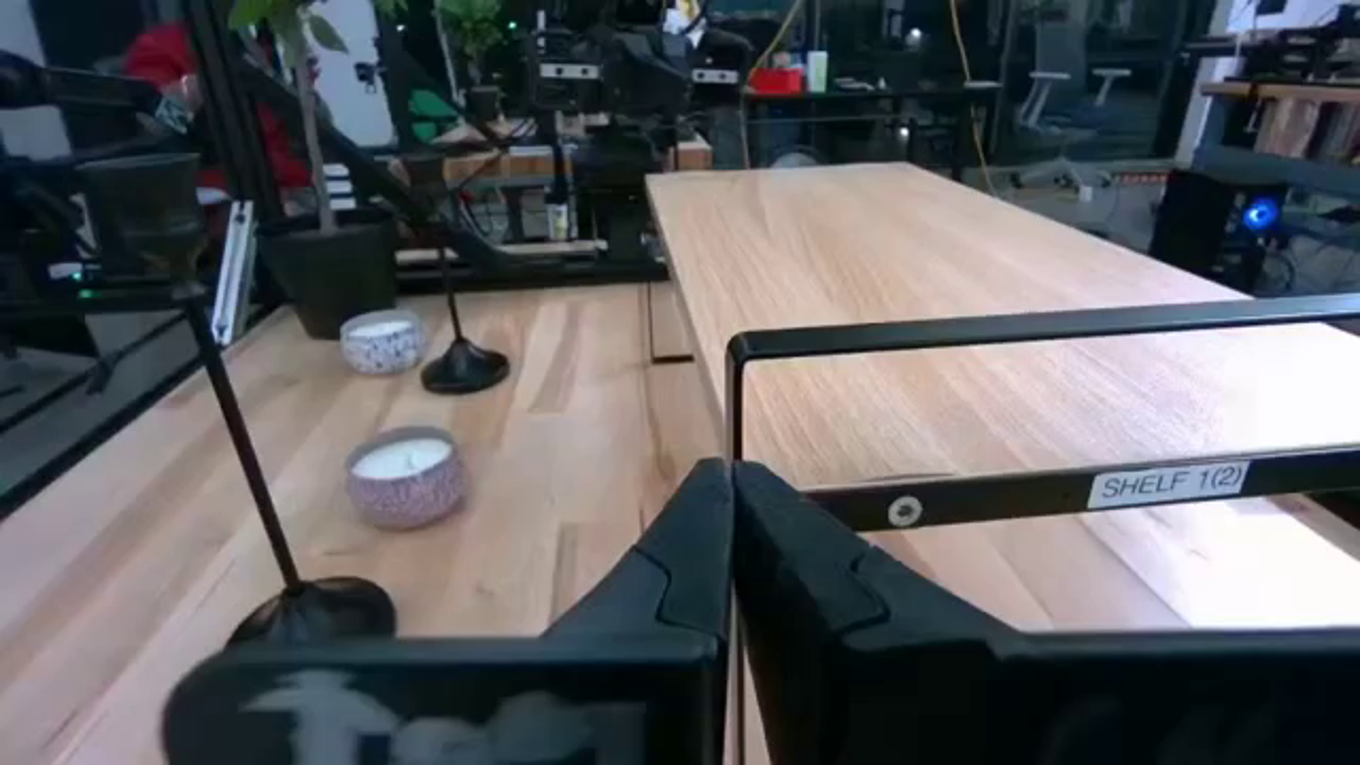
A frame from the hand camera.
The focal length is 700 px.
### If someone denied that the blue-patterned cup near (385, 332) is nearer the camera than the low round cup near (404, 502), would they be right or wrong?
Right.

### If the photo were read like a map with north at the top, which of the blue-patterned cup near (385, 332) or the low round cup near (404, 502) would be further south?
The low round cup.

